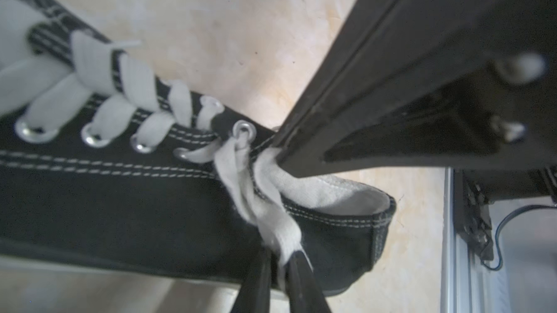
Input: Gripper-to-top eyelet at pixel (28,135) alignment offset, please. In centimeters, please. Round it. Reply in plain English.
Output: I'd say 7 cm to the left and 6 cm up.
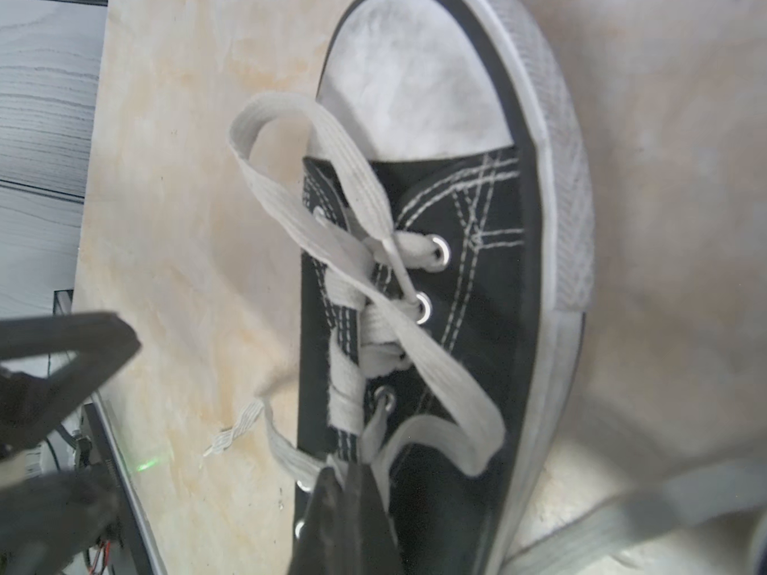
Input: Gripper-to-shoe at pixel (438,225) alignment offset, please. In centimeters, please. Round it. Reply in plain English.
Output: I'd say 2 cm to the right and 5 cm up.
